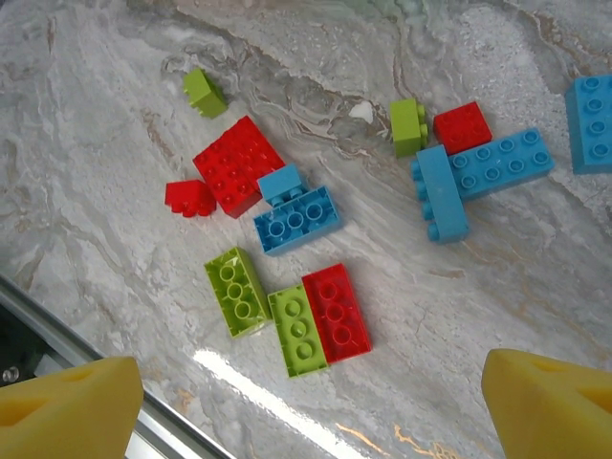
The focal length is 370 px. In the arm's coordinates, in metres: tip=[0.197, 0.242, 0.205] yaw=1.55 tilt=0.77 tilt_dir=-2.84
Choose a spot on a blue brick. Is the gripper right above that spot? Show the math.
Blue brick: at (296, 218)
Where the gripper would land: (386, 347)
Gap right in the image: about -0.060 m
Gap up in the image: about 0.098 m
Image right, in the arm's axes = (cos(yaw), sin(yaw)) = (cos(1.55), sin(1.55)) = (0.021, 1.000)
Image up, in the arm's axes = (-sin(yaw), cos(yaw)) = (-1.000, 0.021)
Move = gap right * image right + gap up * image up = -0.060 * (0.021, 1.000) + 0.098 * (-1.000, 0.021) = (-0.099, -0.058) m
Target = tip + move = (0.197, 0.242) + (-0.099, -0.058) = (0.098, 0.184) m
Length of the move = sqrt((-0.099)^2 + (-0.058)^2) = 0.115 m
Lined up (within 0.02 m)? 0.115 >= 0.02, so no
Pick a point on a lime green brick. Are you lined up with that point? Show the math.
Lime green brick: at (298, 330)
Where the gripper would land: (386, 347)
Gap right in the image: about -0.063 m
Gap up in the image: about 0.013 m
Image right, in the arm's axes = (cos(yaw), sin(yaw)) = (cos(1.55), sin(1.55)) = (0.021, 1.000)
Image up, in the arm's axes = (-sin(yaw), cos(yaw)) = (-1.000, 0.021)
Move = gap right * image right + gap up * image up = -0.063 * (0.021, 1.000) + 0.013 * (-1.000, 0.021) = (-0.014, -0.063) m
Target = tip + move = (0.197, 0.242) + (-0.014, -0.063) = (0.183, 0.179) m
Length of the move = sqrt((-0.014)^2 + (-0.063)^2) = 0.065 m
Lined up (within 0.02 m)? 0.065 >= 0.02, so no
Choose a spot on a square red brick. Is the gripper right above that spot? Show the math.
Square red brick: at (239, 164)
Where the gripper would land: (386, 347)
Gap right in the image: about -0.109 m
Gap up in the image: about 0.148 m
Image right, in the arm's axes = (cos(yaw), sin(yaw)) = (cos(1.55), sin(1.55)) = (0.021, 1.000)
Image up, in the arm's axes = (-sin(yaw), cos(yaw)) = (-1.000, 0.021)
Move = gap right * image right + gap up * image up = -0.109 * (0.021, 1.000) + 0.148 * (-1.000, 0.021) = (-0.150, -0.106) m
Target = tip + move = (0.197, 0.242) + (-0.150, -0.106) = (0.047, 0.136) m
Length of the move = sqrt((-0.150)^2 + (-0.106)^2) = 0.184 m
Lined up (within 0.02 m)? 0.184 >= 0.02, so no
